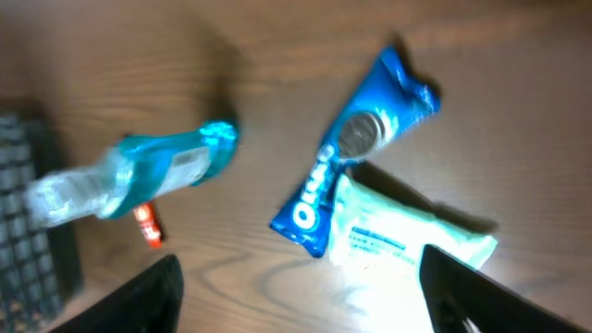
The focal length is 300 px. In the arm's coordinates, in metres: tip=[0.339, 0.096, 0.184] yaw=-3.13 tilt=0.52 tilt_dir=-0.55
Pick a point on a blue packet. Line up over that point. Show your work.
Blue packet: at (393, 101)
Going straight down, the gripper lands at: (388, 174)
Gap right in the image ≈ 0.005 m
Gap up in the image ≈ 0.062 m
Image right, in the arm's axes = (cos(yaw), sin(yaw)) = (cos(-3.13), sin(-3.13)) = (-1.000, -0.012)
Image up, in the arm's axes = (-sin(yaw), cos(yaw)) = (0.012, -1.000)
Move = gap right · image right + gap up · image up = 0.005 · (-1.000, -0.012) + 0.062 · (0.012, -1.000) = (-0.004, -0.062) m
Goal = tip + move = (0.339, 0.096) + (-0.004, -0.062) = (0.335, 0.034) m
Distance to move = √((-0.004)² + (-0.062)²) = 0.062 m
Lined up already (within 0.02 m)? 0.062 ≥ 0.02, so no
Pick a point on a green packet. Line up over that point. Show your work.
Green packet: at (383, 231)
Going straight down, the gripper lands at: (388, 174)
Gap right in the image ≈ 0.001 m
Gap up in the image ≈ -0.044 m
Image right, in the arm's axes = (cos(yaw), sin(yaw)) = (cos(-3.13), sin(-3.13)) = (-1.000, -0.012)
Image up, in the arm's axes = (-sin(yaw), cos(yaw)) = (0.012, -1.000)
Move = gap right · image right + gap up · image up = 0.001 · (-1.000, -0.012) + (-0.044) · (0.012, -1.000) = (-0.002, 0.044) m
Goal = tip + move = (0.339, 0.096) + (-0.002, 0.044) = (0.337, 0.140) m
Distance to move = √((-0.002)² + 0.044²) = 0.044 m
Lined up already (within 0.02 m)? 0.044 ≥ 0.02, so no
